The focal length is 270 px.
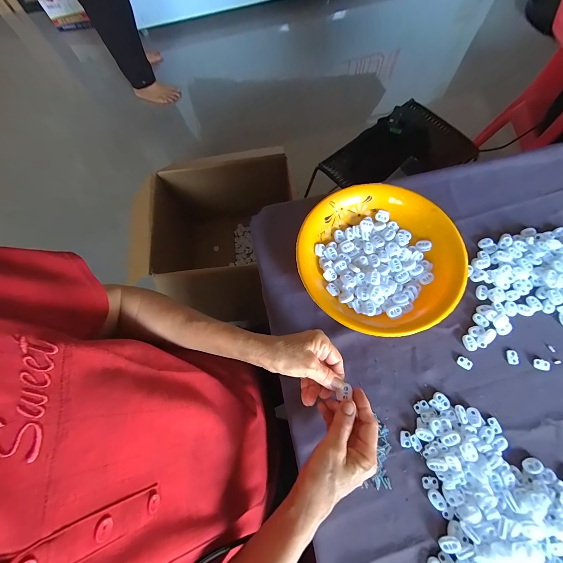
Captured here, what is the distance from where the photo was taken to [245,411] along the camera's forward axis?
0.349 m

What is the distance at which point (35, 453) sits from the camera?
161 mm

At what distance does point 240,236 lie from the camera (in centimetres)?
106.2

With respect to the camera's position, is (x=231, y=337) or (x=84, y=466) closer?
(x=84, y=466)

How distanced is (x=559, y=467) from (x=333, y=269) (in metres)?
0.372

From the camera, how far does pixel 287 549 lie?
253mm

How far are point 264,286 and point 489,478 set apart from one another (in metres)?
0.377

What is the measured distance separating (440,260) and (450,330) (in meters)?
0.106

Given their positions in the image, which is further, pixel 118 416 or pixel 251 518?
pixel 251 518

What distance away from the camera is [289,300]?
1.372ft

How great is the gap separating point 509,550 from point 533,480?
0.085m

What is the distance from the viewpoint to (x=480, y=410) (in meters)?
0.357

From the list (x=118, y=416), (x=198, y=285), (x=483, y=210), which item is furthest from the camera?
(x=198, y=285)

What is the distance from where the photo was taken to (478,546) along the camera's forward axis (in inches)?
11.75

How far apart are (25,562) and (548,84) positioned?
139.4 cm

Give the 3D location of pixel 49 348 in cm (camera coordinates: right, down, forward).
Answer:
(-16.6, 4.8, 19.0)

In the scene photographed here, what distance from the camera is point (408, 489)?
0.331 metres

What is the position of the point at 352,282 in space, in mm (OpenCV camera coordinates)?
(107, 1, 398)

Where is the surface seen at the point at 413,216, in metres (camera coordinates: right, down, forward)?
(0.218, -0.108, 0.439)

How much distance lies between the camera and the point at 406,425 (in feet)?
1.159

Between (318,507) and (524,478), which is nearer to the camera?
(318,507)

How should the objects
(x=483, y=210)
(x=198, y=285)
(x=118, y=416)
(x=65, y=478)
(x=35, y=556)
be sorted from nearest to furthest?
(x=35, y=556) → (x=65, y=478) → (x=118, y=416) → (x=483, y=210) → (x=198, y=285)

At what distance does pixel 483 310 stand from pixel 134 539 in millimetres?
478
